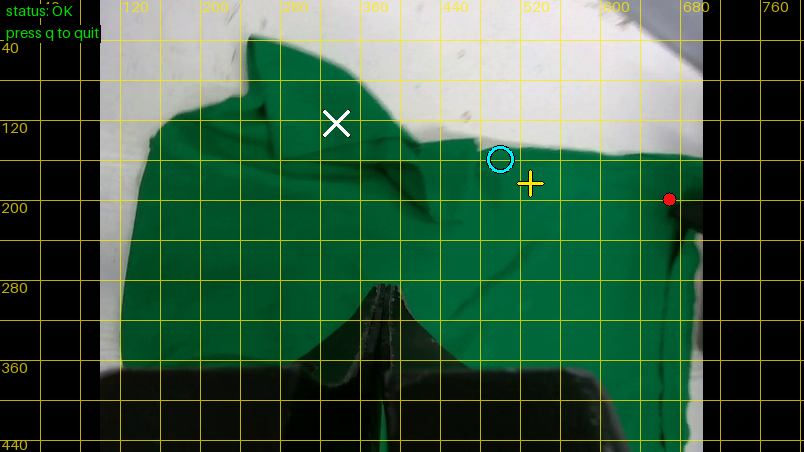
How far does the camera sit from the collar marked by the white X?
The collar marked by the white X is at a depth of 24.0 centimeters.
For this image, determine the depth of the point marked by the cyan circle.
By my estimate, the point marked by the cyan circle is 31.4 centimeters from the camera.
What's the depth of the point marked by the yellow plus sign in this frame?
The distance between the lens and the point marked by the yellow plus sign is 33.3 centimeters.
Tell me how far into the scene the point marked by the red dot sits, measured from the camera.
The camera is separated from the point marked by the red dot by 43.9 centimeters.
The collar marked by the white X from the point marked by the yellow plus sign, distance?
The distance of the collar marked by the white X from the point marked by the yellow plus sign is about 18.5 centimeters.
